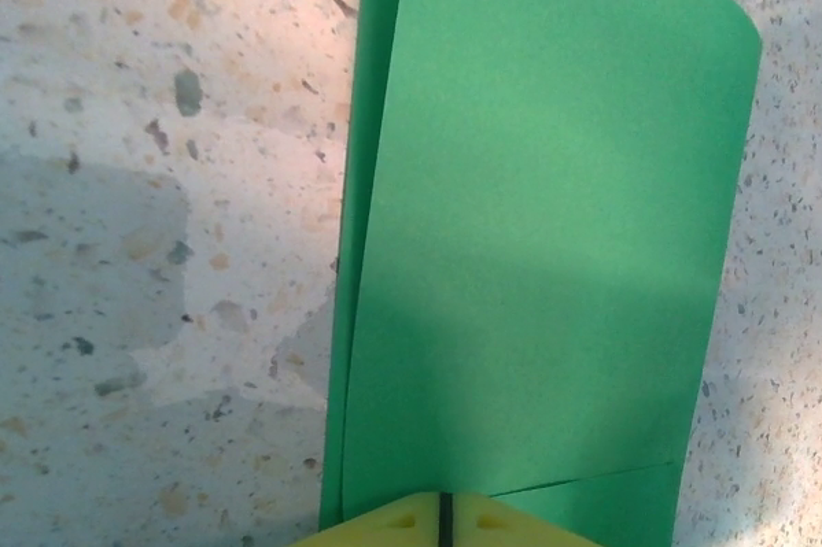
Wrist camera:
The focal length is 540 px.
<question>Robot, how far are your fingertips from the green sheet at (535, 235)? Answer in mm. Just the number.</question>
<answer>54</answer>
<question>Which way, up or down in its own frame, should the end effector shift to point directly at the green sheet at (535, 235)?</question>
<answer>up</answer>
